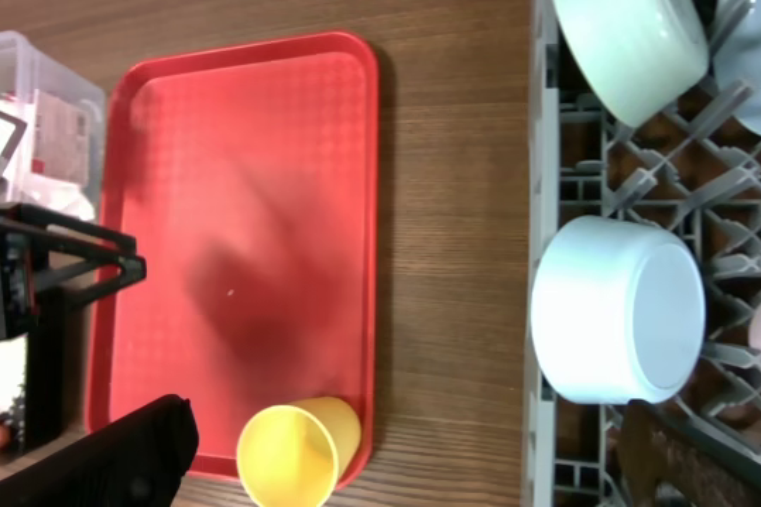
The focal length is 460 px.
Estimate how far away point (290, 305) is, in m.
0.419
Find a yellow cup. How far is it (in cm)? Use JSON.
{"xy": [298, 442], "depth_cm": 37.3}
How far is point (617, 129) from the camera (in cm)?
33.8
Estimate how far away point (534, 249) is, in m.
0.316
